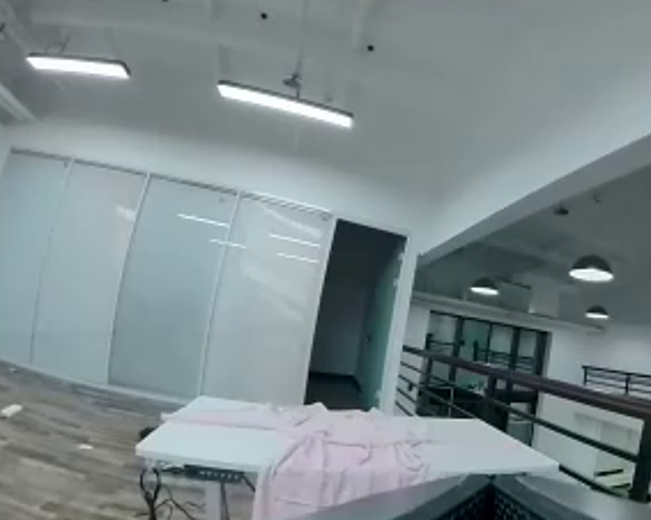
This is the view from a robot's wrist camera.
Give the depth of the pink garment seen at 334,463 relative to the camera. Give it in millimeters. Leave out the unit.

779

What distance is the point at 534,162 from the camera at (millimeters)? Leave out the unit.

1960

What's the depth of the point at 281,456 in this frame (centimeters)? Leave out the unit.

78.9

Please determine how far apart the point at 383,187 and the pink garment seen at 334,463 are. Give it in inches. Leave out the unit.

144.7

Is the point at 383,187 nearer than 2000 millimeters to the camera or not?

no

